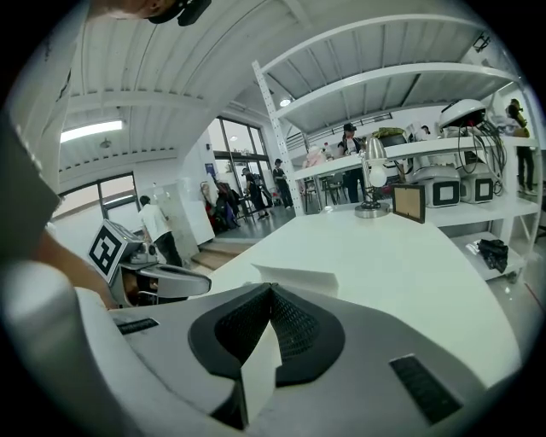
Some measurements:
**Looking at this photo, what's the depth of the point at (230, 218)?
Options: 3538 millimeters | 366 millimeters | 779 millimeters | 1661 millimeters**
3538 millimeters

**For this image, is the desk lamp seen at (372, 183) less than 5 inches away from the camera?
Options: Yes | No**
No

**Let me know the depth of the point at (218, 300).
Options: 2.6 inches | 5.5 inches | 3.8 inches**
2.6 inches

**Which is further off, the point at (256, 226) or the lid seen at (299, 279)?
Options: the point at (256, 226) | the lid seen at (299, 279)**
the point at (256, 226)

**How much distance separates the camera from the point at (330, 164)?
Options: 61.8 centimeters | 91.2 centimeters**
61.8 centimeters

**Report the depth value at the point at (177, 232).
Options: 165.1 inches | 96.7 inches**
96.7 inches

